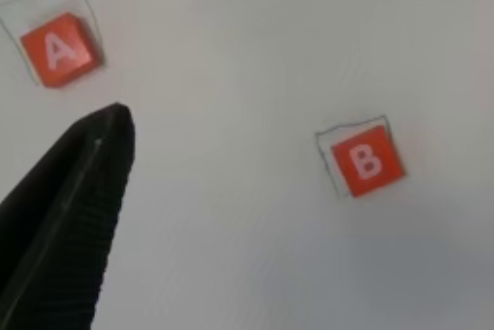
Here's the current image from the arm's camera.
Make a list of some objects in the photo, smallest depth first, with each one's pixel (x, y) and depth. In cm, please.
1. red letter block: [60, 51], 32.5 cm
2. red letter block: [367, 163], 32.7 cm

